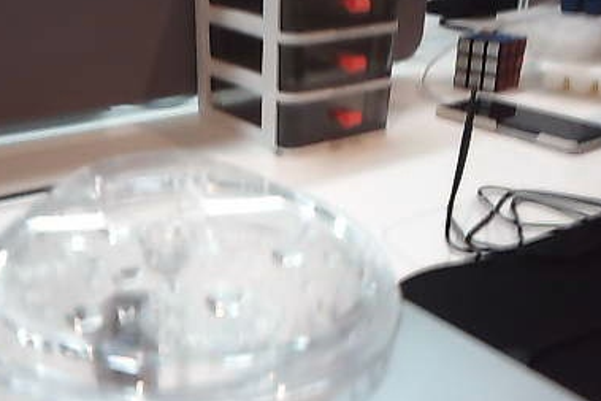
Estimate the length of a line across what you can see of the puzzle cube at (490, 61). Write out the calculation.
Actual size: about 7.2 cm
Opposite edges: (458, 58), (521, 64)
Size in pixels = sqrt((521 - 458)^2 + (64 - 58)^2) = 63 px
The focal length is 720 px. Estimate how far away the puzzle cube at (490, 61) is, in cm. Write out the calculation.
Distance = focal length * actual size / size in pixels = 720 * 7.2 / 63 = 82.3 cm
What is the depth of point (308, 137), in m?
0.651
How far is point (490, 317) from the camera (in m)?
0.391
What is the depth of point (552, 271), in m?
0.441
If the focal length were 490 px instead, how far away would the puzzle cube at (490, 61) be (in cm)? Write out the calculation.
Distance = focal length * actual size / size in pixels = 490 * 7.2 / 63 = 56.0 cm
